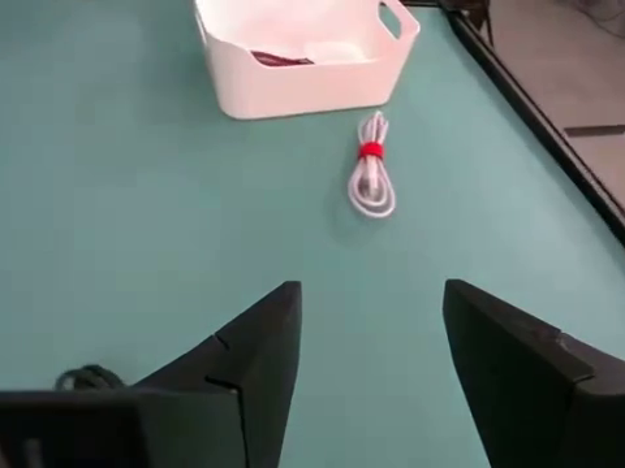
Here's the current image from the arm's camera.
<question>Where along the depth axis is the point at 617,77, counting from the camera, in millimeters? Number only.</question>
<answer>2323</answer>
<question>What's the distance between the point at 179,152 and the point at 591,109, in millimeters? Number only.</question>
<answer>2384</answer>
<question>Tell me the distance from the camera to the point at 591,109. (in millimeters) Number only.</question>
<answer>2074</answer>
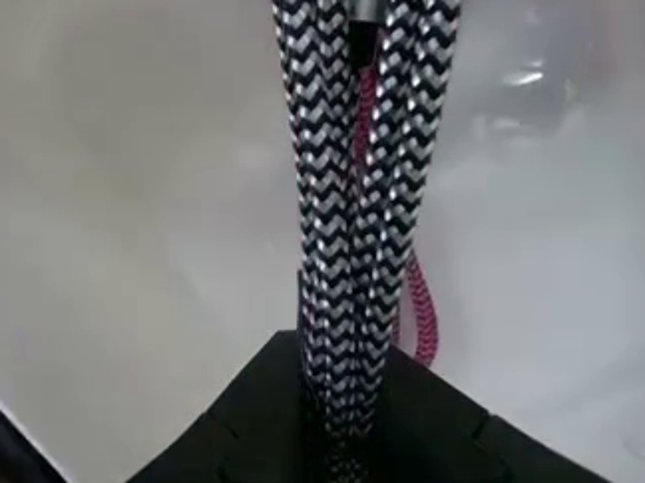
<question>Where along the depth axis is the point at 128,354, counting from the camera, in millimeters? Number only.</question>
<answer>179</answer>
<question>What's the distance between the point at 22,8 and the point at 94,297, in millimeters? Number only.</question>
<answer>77</answer>
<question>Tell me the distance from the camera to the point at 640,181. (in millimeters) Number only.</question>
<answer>174</answer>
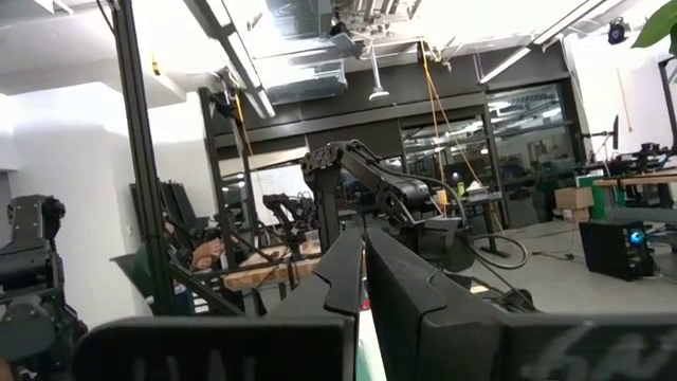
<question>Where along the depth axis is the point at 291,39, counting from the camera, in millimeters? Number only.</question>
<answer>3604</answer>
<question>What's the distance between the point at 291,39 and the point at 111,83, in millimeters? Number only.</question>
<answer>1889</answer>
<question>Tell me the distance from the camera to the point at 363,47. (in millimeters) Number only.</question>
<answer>4086</answer>
